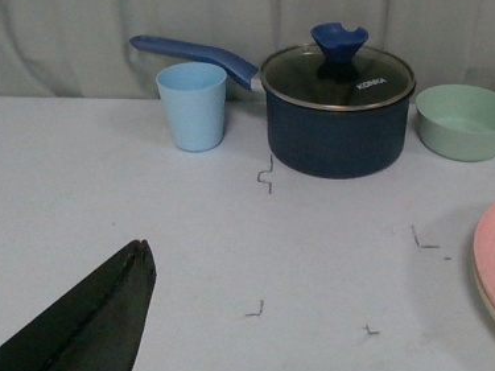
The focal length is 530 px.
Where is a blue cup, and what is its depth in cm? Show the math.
Position in the image: (184, 86)
Edge pixels: (191, 62), (191, 151)
Span in the image = 151 - 62 = 89 px
Real span: about 10.1 cm
Distance from the camera = focal length * real span / span in the image = 530 * 10.1 / 89 = 60.1 cm
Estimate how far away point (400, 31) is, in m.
0.628
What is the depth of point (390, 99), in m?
0.521
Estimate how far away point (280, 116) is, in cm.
54.4
